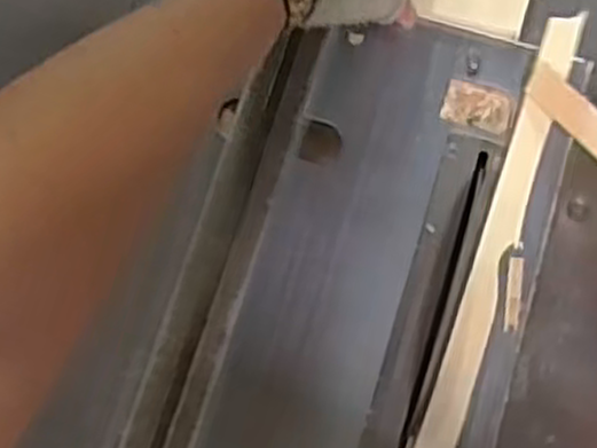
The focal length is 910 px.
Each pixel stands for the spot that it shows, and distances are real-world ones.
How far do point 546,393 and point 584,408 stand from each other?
0.077ft

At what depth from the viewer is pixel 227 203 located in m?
0.52

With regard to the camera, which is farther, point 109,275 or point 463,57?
point 463,57

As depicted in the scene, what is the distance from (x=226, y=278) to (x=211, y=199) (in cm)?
4.6

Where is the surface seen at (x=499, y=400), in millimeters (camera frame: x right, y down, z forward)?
(116, 102, 529)

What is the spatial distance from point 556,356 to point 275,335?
16.5 cm

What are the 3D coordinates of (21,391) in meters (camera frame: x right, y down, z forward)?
(-0.082, 0.049, 0.280)

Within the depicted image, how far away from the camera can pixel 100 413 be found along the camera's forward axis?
21.37 inches

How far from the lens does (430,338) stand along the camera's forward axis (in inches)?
21.12

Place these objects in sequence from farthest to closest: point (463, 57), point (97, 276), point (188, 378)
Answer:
1. point (463, 57)
2. point (188, 378)
3. point (97, 276)

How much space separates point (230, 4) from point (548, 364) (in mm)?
285

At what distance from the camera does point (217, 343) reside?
0.51 metres

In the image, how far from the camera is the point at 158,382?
0.51 metres

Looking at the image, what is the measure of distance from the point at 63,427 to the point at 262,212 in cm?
17.0

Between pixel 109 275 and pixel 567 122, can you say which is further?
pixel 567 122

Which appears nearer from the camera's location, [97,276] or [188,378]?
[97,276]

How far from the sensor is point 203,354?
508 mm

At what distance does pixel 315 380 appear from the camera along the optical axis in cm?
53.9

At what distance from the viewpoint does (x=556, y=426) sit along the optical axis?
1.724 ft

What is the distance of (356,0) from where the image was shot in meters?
0.49

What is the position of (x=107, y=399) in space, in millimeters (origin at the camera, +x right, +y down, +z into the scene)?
(-110, 101, 544)

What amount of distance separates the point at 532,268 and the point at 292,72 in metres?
0.18

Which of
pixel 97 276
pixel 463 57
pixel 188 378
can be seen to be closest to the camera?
pixel 97 276
